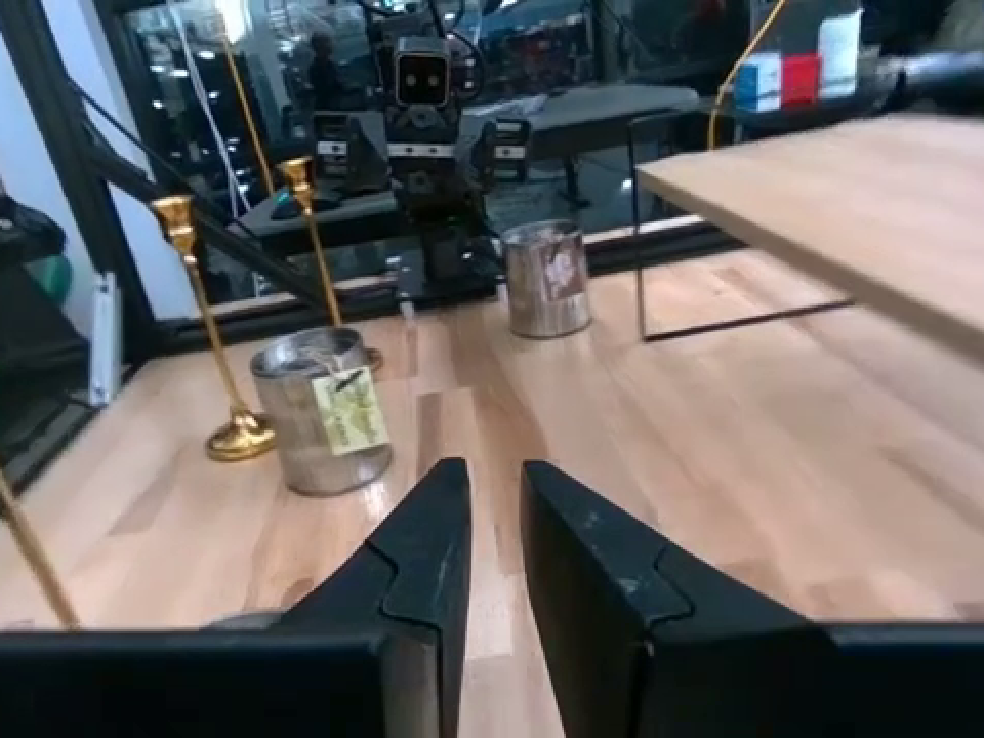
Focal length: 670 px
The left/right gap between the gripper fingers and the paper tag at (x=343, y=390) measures 71 millimeters to the left.
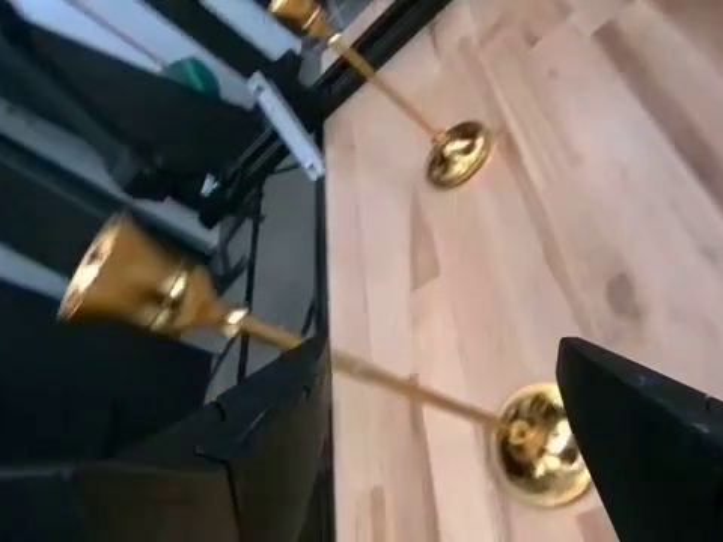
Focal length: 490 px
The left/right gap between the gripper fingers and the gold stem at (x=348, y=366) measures 33 millimeters to the left.
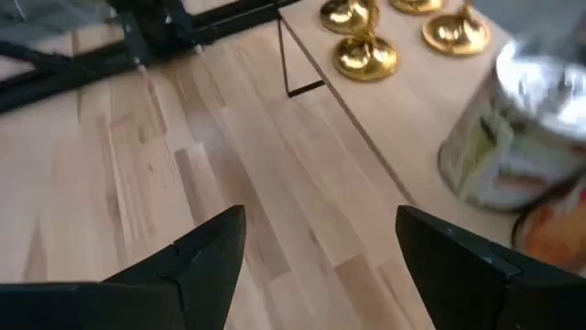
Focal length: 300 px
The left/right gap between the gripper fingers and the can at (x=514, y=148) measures 104 millimeters to the right.
